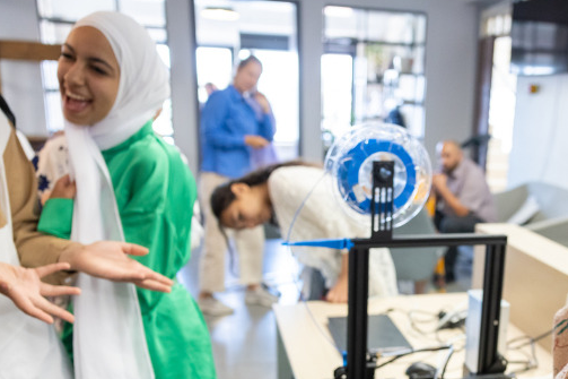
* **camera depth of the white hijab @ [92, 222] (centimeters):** 153.1
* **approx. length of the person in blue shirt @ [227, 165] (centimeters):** 150.1
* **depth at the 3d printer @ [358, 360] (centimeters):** 153.8
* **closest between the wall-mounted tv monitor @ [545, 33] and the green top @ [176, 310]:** green top
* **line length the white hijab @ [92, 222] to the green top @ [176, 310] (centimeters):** 28.6
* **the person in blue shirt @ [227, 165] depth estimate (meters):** 4.227
